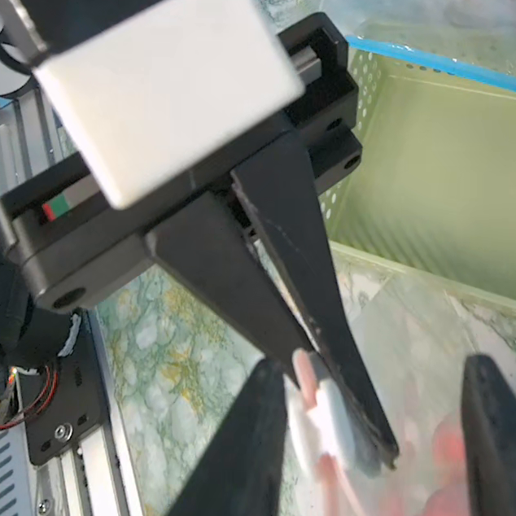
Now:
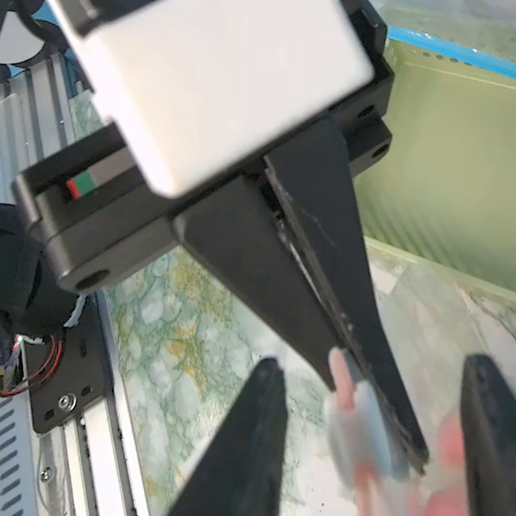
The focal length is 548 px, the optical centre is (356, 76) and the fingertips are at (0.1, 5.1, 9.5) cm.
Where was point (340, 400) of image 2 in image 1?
[304, 398]
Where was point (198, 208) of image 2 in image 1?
[168, 224]
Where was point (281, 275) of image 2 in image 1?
[250, 284]
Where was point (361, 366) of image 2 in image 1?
[329, 367]
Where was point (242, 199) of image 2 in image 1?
[209, 214]
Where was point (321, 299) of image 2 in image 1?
[292, 306]
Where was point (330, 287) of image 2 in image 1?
[297, 294]
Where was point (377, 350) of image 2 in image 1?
[344, 351]
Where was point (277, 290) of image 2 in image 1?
[246, 298]
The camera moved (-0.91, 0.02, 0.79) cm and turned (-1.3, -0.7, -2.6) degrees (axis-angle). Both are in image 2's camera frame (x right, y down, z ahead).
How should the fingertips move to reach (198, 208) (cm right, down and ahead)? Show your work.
Match in image 1: (168, 224)
Lens distortion: small
Without the rotation = (168, 224) rotated by (1.3, 0.7, 2.6) degrees = (170, 202)
Parallax in x = 170 - 198 = -28 px
Pixels from centre = 170 - 356 = -186 px
Depth = (focal length * move right - pixels from centre * move ahead) / parallax = (548 * (-0.91) - (-186) * 0.79) / (-28) = (-498.68 - (-146.94)) / (-28) = -351.74 / (-28) = 12.6 cm
Right of the camera: about -3.6 cm
Down from the camera: about 2.8 cm
From the fingertips = (right, down, depth) - fingertips = (-3.6, 2.8, 12.6) - (0.1, 5.1, 9.5) = (-3.7, -2.3, 3.1) cm
If I closed now, would that point be between the fingertips? no
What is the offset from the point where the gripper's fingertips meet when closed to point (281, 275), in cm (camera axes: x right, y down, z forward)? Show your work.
Match in image 1: (250, 284)
Lens distortion: small
Without the rotation = (250, 284) rotated by (1.3, 0.7, 2.6) degrees = (249, 265)
Parallax in x = 249 - 281 = -32 px
Pixels from centre = 249 - 356 = -107 px
Depth = (focal length * move right - pixels from centre * move ahead) / parallax = (548 * (-0.91) - (-107) * 0.79) / (-32) = (-498.68 - (-84.53)) / (-32) = -414.15 / (-32) = 12.9 cm
Right of the camera: about -1.8 cm
Down from the camera: about 4.4 cm
From the fingertips = (right, down, depth) - fingertips = (-1.8, 4.4, 12.9) - (0.1, 5.1, 9.5) = (-1.9, -0.7, 3.4) cm
If I closed now, would that point be between the fingertips? no
